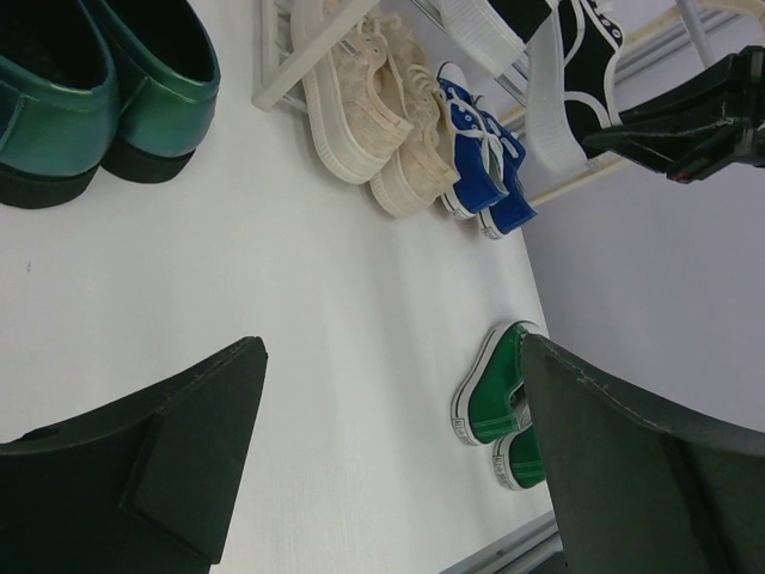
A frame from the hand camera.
Would nudging the black-and-white sneaker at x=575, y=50 a little to the right in the camera's view make the gap between the black-and-white sneaker and the gripper larger or smaller?
A. larger B. smaller
A
Which direction in the camera image, left or right, would you advise sending the gripper so it ends up nearer the black-and-white sneaker?
A. right B. left
A
